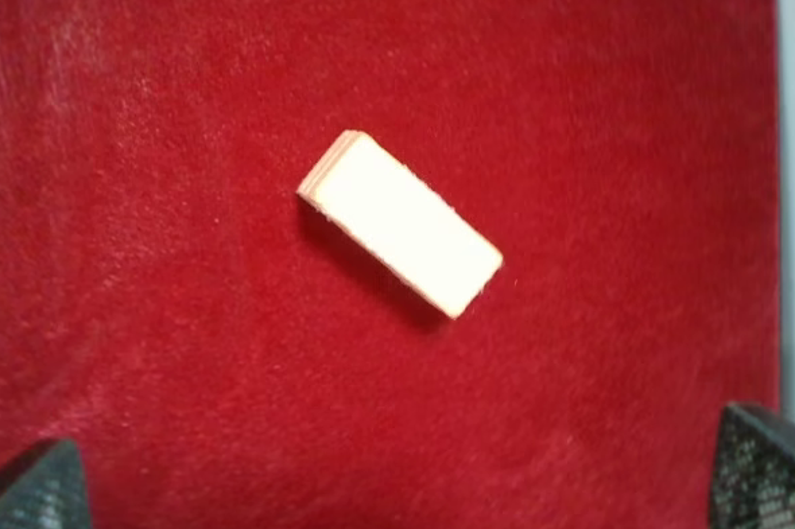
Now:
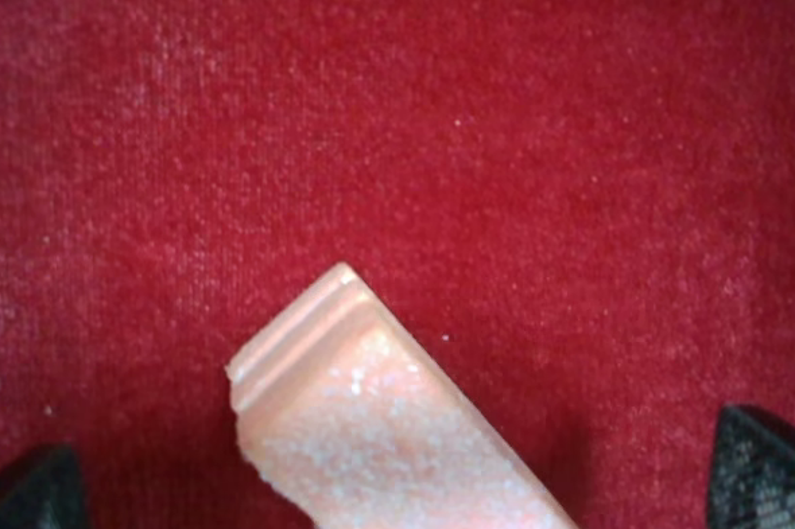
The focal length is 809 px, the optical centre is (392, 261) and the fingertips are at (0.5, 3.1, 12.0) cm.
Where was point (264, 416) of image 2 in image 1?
[315, 186]
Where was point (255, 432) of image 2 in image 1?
[312, 194]
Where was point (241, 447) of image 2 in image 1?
[308, 201]
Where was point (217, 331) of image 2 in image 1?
[289, 175]
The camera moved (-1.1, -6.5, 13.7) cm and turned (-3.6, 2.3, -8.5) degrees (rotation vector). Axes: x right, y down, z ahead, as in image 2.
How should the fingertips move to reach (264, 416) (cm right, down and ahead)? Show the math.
In image 1: (315, 186)
Lens distortion: small
Without the rotation = (315, 186) rotated by (3.6, -2.3, 8.5) degrees = (297, 121)
Parallax in y = 121 - 416 = -295 px
Pixels from centre = 121 - 261 = -140 px
Depth = (focal length * move down - pixels from centre * move ahead) / parallax = (809 * (-6.5) - (-140) * 13.7) / (-295) = (-5258.5 - (-1918)) / (-295) = -3340.5 / (-295) = 11.3 cm
Right of the camera = (x - centre x) * depth / focal length = (264 - 392) * 11.3 / 809 = -1.8 cm
Down from the camera = (y - centre y) * depth / focal length = (416 - 261) * 11.3 / 809 = 2.2 cm
Offset = (right, down, depth) - fingertips = (-1.8, 2.2, 11.3) - (0.5, 3.1, 12.0) = (-2.3, -0.9, -0.7) cm
Between the fingers? maybe
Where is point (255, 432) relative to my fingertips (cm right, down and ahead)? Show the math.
In image 1: (312, 194)
Lens distortion: small
Without the rotation = (312, 194) rotated by (3.6, -2.3, 8.5) degrees = (293, 129)
Parallax in y = 129 - 432 = -303 px
Pixels from centre = 129 - 261 = -132 px
Depth = (focal length * move down - pixels from centre * move ahead) / parallax = (809 * (-6.5) - (-132) * 13.7) / (-303) = (-5258.5 - (-1808.4)) / (-303) = -3450.1 / (-303) = 11.4 cm
Right of the camera = (x - centre x) * depth / focal length = (255 - 392) * 11.4 / 809 = -1.9 cm
Down from the camera = (y - centre y) * depth / focal length = (432 - 261) * 11.4 / 809 = 2.4 cm
Offset = (right, down, depth) - fingertips = (-1.9, 2.4, 11.4) - (0.5, 3.1, 12.0) = (-2.4, -0.7, -0.6) cm
Between the fingers? maybe
